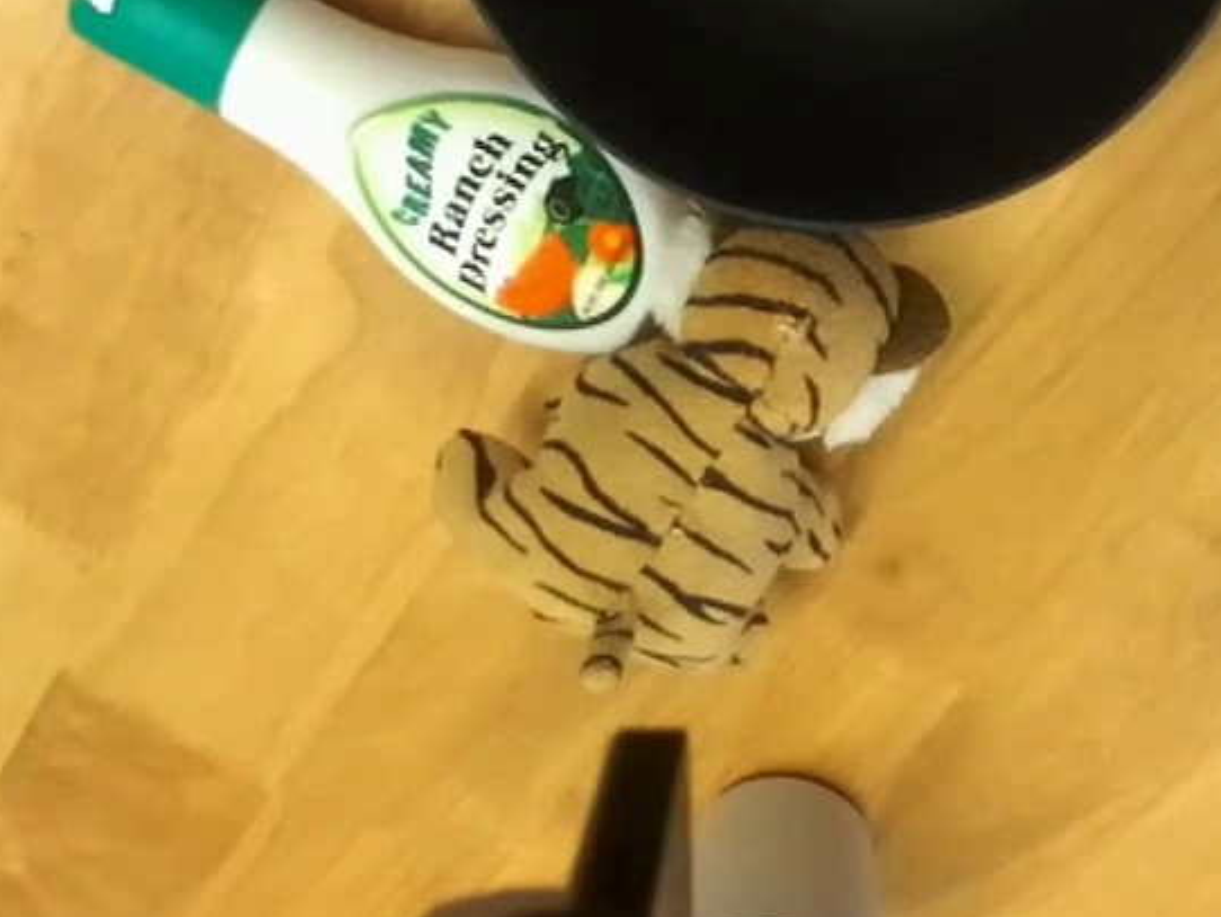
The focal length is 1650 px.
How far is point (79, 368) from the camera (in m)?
0.466
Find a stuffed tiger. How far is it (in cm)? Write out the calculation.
Pixel: (638, 521)
Endpoints: (526, 601), (939, 295)
Apparent size = √((939 - 526)² + (601 - 295)²) = 514 px
Real size ≈ 12.5 cm
Distance from the camera = focal length × real size / apparent size = 1650 × 12.5 / 514 = 40.1 cm
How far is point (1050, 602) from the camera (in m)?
0.489
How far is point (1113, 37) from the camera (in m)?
0.356
